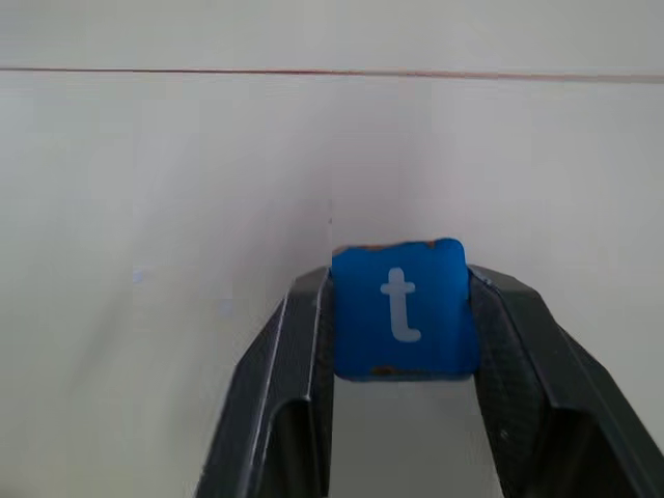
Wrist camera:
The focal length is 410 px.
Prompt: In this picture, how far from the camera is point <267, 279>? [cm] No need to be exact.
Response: 12 centimetres.

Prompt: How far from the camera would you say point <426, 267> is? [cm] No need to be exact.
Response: 9 centimetres.

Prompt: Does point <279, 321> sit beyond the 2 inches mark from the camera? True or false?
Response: True.

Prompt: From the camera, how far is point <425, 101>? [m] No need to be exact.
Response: 0.15 metres.

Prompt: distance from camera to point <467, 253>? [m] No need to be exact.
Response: 0.11 metres.

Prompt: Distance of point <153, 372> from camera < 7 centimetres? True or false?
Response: False.

